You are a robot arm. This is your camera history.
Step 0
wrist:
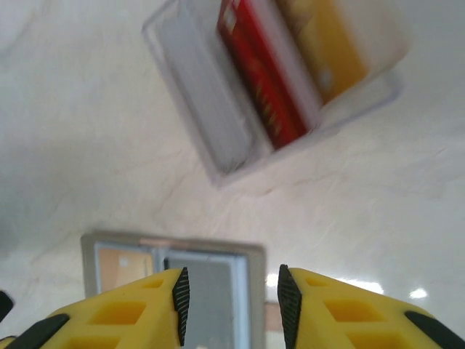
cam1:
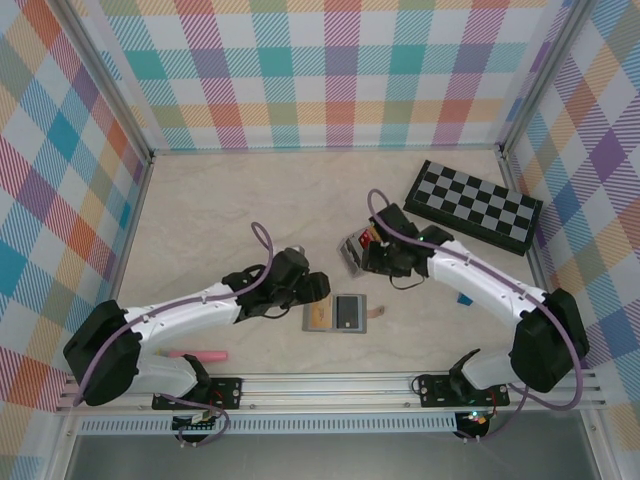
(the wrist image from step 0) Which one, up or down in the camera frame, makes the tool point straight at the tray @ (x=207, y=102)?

Up.

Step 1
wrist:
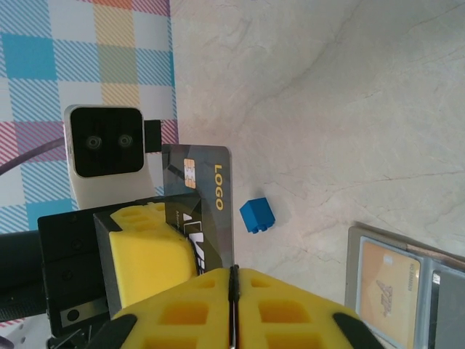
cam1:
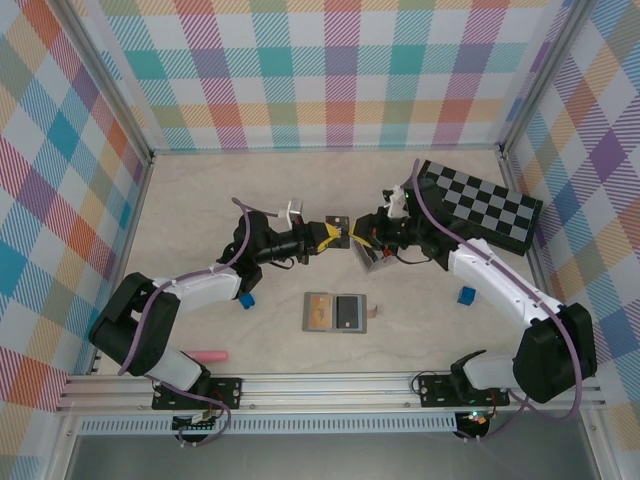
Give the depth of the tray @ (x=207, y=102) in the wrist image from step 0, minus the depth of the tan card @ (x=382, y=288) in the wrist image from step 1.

-0.122 meters.

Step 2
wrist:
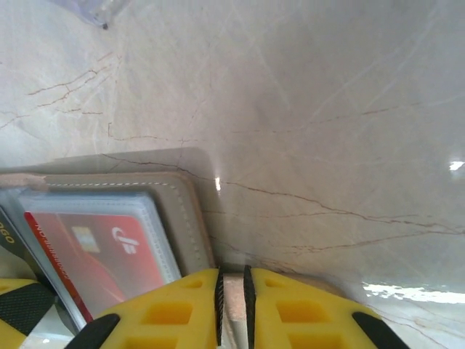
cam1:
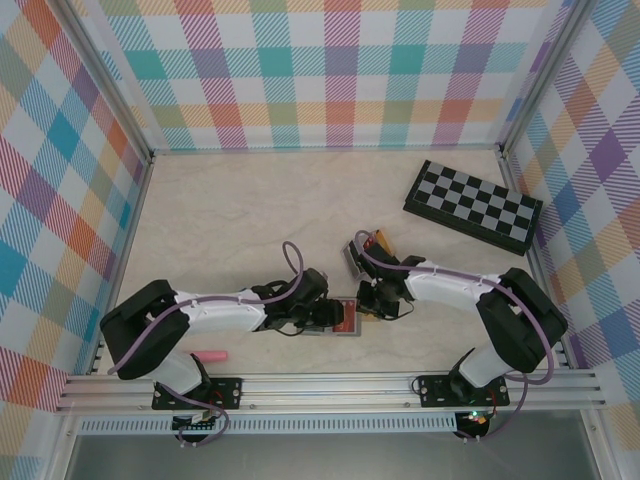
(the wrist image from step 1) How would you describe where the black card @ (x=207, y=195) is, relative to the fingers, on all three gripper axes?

0.011 meters left; 0.011 meters up; 0.037 meters forward.

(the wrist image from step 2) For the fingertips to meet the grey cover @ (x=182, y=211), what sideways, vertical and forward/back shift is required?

0.016 meters left; 0.025 meters up; 0.005 meters forward.

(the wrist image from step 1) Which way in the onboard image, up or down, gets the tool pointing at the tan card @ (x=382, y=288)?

Down.

